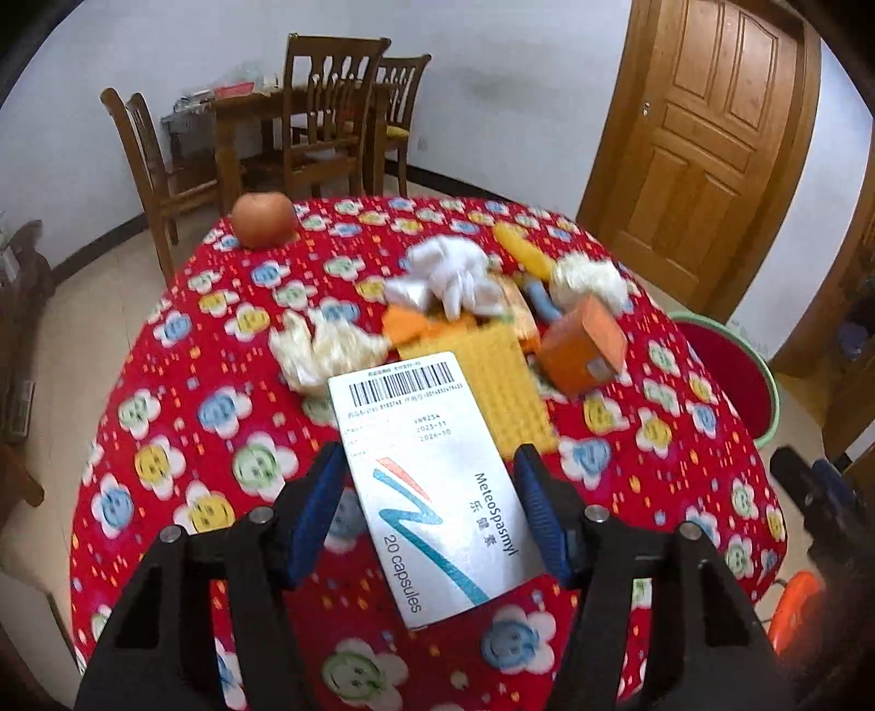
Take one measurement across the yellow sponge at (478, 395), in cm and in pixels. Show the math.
Real span ~ 8.0 cm
Endpoints: (453, 333), (504, 458)
Span in the image = sqrt((504 - 453)**2 + (458 - 333)**2) = 135 px
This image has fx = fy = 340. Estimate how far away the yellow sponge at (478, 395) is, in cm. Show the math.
Depth = focal length * real span / span in the image = 340 * 8.0 / 135 = 20.1 cm
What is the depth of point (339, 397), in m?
0.11
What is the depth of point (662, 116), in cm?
104.7
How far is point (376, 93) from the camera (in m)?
1.07
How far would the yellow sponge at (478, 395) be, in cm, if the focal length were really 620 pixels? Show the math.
Depth = focal length * real span / span in the image = 620 * 8.0 / 135 = 36.7 cm
